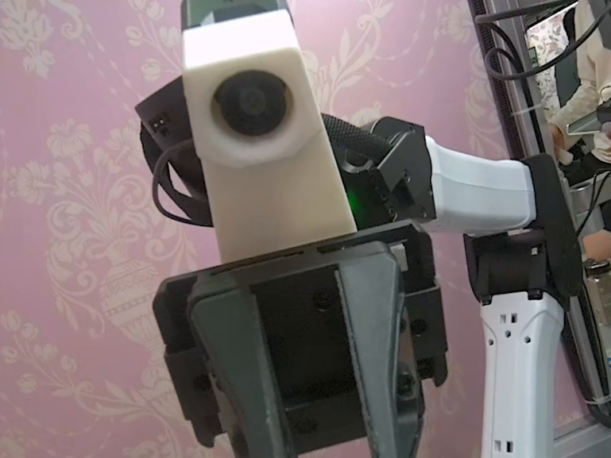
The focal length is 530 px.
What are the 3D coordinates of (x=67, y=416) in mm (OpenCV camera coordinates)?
(-298, 224, 693)

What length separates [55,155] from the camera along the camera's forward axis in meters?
0.666

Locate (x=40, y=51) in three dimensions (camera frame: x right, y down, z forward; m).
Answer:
(-0.300, -0.187, 0.656)

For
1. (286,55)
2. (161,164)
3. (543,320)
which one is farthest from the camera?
(543,320)

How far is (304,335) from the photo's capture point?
188 mm

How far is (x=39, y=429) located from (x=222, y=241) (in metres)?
0.629

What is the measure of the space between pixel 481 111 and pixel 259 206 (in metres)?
0.580

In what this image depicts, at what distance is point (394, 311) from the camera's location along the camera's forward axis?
163 millimetres

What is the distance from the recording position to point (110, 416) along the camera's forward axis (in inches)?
27.43

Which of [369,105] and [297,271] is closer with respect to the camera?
[297,271]

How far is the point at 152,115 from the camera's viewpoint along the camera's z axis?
0.806ft

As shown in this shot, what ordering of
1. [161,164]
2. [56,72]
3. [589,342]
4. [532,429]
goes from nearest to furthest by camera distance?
[161,164] → [532,429] → [56,72] → [589,342]

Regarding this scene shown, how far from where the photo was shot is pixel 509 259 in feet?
1.576

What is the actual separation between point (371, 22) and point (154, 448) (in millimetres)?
580

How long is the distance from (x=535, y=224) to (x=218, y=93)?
39.6 cm

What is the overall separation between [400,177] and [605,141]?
0.526 meters

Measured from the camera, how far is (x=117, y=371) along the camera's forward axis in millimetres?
693

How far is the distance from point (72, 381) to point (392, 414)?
652 mm

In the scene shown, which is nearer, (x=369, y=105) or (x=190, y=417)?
(x=190, y=417)

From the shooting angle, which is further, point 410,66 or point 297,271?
point 410,66

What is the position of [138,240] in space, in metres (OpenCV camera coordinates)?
(-0.202, 0.016, 0.681)

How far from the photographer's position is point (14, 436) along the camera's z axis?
0.690 meters

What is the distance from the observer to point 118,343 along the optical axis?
690mm
